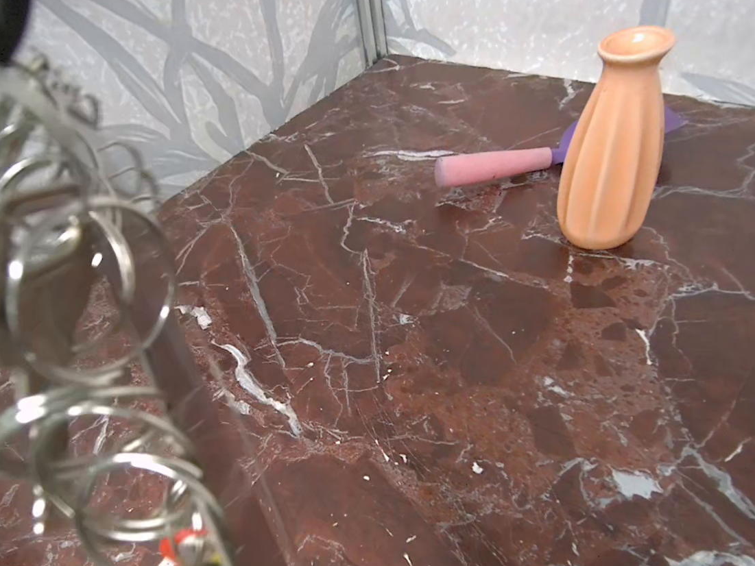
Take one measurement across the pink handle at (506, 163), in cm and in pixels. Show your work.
Physical size ≈ 10.7 cm
Edges: (435, 173), (552, 158)
Size in the image = √((552 - 435)² + (173 - 158)²) = 118 px
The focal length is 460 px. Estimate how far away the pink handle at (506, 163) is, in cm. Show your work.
Depth = focal length · physical size / size in the image = 460 · 10.7 / 118 = 41.7 cm
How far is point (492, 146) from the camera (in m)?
0.474
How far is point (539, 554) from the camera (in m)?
0.234
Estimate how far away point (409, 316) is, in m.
0.357
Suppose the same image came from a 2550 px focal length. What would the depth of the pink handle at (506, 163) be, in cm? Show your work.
Depth = focal length · physical size / size in the image = 2550 · 10.7 / 118 = 231.2 cm
